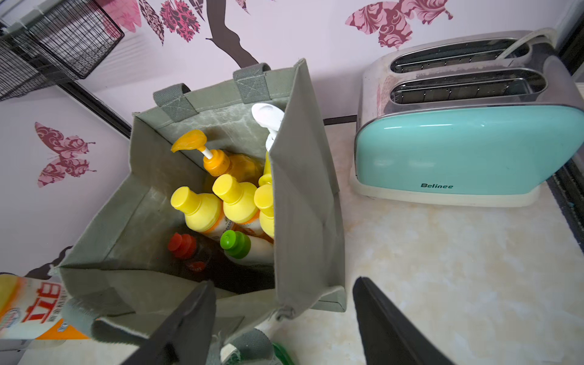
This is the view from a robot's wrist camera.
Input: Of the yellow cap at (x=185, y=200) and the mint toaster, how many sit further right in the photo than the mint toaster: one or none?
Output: none
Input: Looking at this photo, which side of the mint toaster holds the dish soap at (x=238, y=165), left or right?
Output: left
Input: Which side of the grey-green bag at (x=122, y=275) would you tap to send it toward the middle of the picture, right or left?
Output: left
